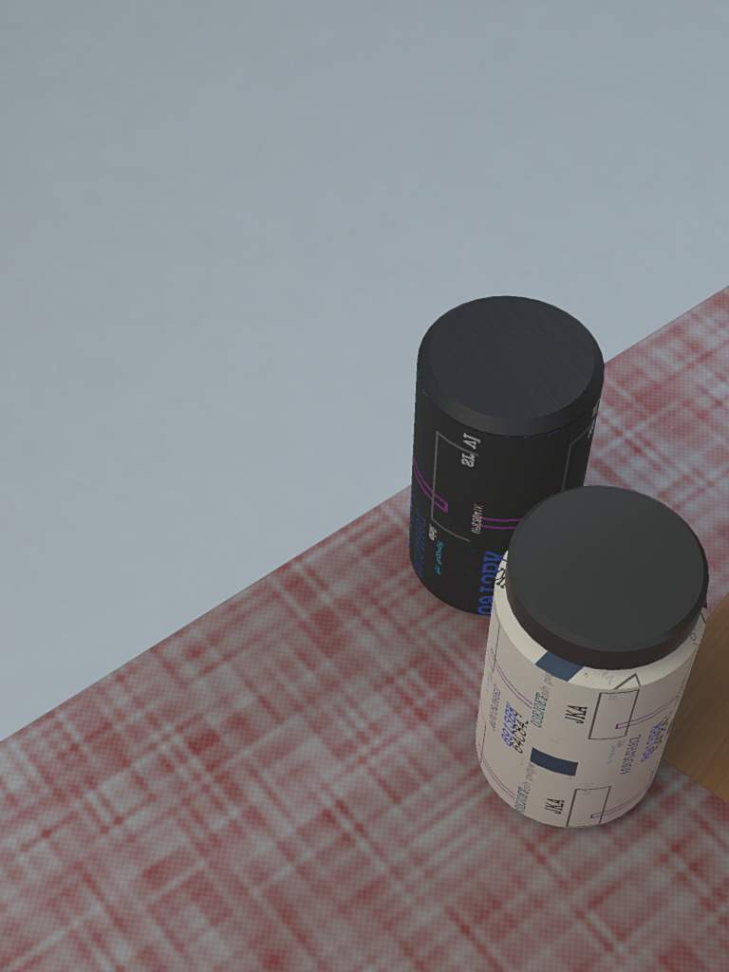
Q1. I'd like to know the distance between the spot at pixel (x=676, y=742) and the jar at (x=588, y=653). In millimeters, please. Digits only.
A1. 136

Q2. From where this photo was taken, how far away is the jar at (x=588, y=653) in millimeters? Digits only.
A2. 463

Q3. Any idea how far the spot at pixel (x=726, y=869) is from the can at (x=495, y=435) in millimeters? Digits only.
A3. 180

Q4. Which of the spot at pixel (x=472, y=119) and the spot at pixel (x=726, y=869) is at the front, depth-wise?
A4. spot at pixel (x=726, y=869)

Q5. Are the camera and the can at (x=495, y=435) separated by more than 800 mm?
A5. no

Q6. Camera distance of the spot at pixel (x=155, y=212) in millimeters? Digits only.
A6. 2126

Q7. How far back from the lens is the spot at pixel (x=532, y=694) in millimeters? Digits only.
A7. 491

